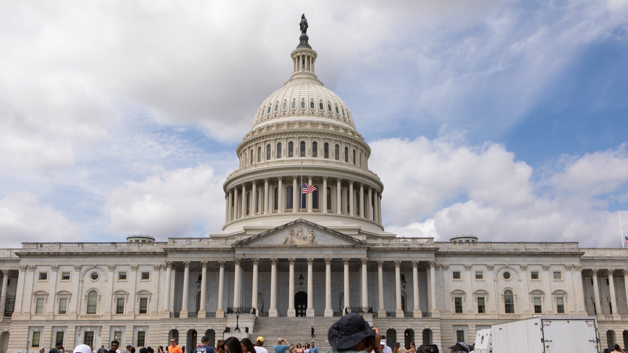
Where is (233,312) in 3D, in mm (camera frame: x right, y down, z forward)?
(-8624, 14647, 65688)

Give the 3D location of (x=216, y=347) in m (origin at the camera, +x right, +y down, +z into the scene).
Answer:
(-2.82, 4.97, 17.67)

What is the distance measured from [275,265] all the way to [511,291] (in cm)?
2795

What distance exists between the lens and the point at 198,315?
6762cm

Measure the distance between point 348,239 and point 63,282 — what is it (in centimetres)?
3398

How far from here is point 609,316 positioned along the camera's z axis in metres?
73.3

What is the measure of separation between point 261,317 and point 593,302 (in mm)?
41383

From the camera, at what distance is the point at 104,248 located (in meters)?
73.1

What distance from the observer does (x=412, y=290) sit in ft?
237

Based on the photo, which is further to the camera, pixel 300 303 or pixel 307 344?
pixel 300 303

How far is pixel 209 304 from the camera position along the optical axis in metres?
72.1

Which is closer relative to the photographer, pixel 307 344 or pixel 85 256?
pixel 307 344

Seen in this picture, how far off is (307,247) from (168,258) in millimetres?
16211

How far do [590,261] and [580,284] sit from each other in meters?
5.71

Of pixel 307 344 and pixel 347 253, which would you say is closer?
pixel 307 344

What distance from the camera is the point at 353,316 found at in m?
6.43

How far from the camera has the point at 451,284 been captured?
71.7 meters

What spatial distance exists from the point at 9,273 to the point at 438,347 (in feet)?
175

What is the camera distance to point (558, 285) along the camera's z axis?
7144 centimetres

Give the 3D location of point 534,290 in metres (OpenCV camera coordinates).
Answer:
(25.80, 13.31, 71.25)

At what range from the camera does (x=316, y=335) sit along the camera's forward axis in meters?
60.5
